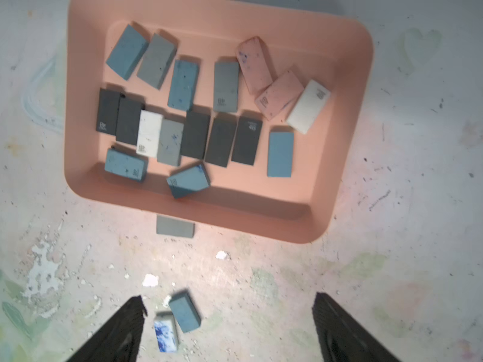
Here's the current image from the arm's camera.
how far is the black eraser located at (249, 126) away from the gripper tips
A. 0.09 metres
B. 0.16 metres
B. 0.16 metres
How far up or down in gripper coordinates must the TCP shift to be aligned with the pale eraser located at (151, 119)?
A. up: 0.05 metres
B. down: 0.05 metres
A. up: 0.05 metres
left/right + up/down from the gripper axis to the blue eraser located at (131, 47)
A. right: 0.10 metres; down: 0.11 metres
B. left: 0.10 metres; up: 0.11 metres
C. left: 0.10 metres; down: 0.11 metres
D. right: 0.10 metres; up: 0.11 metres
B. left: 0.10 metres; up: 0.11 metres
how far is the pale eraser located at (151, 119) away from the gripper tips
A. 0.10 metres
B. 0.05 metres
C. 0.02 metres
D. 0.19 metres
D. 0.19 metres
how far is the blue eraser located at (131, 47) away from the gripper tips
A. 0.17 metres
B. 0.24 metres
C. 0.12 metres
B. 0.24 metres
